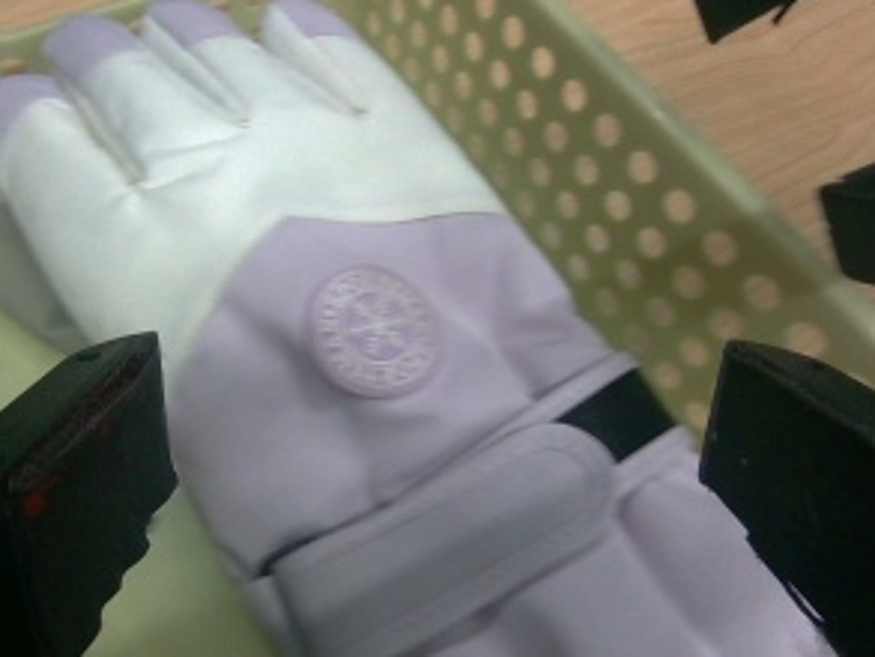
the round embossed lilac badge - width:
2.7 centimeters.
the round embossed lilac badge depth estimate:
13.9 centimeters.
